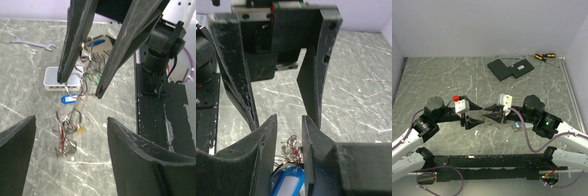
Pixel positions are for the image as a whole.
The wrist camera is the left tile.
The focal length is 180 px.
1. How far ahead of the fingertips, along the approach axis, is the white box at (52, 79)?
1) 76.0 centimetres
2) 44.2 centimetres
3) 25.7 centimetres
3
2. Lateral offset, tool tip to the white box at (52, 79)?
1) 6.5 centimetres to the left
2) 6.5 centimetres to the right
1
